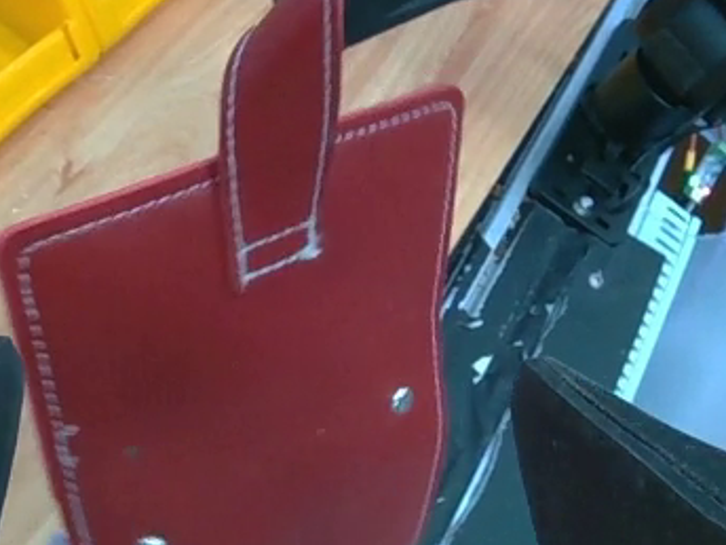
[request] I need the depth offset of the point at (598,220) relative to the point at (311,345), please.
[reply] Around 43.0 cm.
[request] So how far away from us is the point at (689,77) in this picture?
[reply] Around 56.1 cm.
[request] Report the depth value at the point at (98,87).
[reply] Around 52.1 cm.
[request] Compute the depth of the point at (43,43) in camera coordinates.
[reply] Around 46.6 cm.
